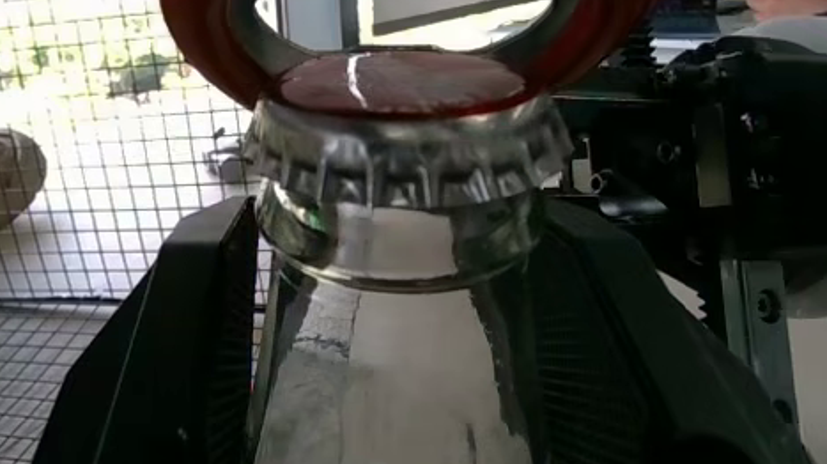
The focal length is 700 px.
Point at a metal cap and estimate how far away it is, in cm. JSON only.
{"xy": [456, 160], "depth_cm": 6.9}
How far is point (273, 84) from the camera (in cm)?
7.5
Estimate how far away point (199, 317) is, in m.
0.07
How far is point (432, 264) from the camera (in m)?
0.07
